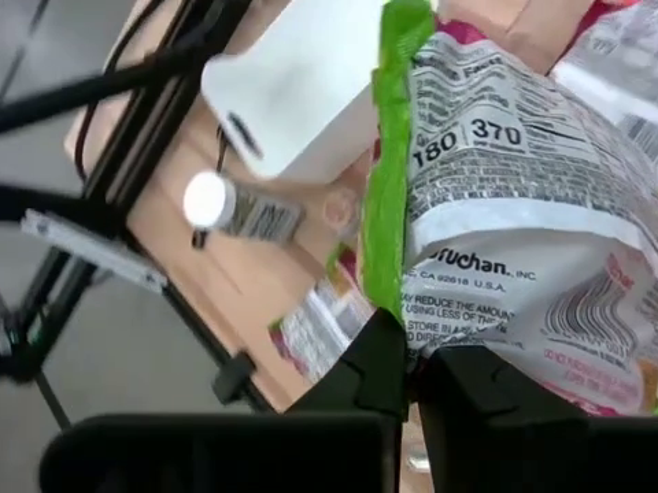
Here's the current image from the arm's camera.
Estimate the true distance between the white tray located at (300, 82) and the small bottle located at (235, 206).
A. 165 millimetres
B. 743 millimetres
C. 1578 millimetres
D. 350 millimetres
A
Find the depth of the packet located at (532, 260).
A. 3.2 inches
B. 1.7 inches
A
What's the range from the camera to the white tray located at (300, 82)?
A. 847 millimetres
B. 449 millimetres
B
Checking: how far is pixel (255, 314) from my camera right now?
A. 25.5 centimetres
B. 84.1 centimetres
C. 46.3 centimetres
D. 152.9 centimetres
C
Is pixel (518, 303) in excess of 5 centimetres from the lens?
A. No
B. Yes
B
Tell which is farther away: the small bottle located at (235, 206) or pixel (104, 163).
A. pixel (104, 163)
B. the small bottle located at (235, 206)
A
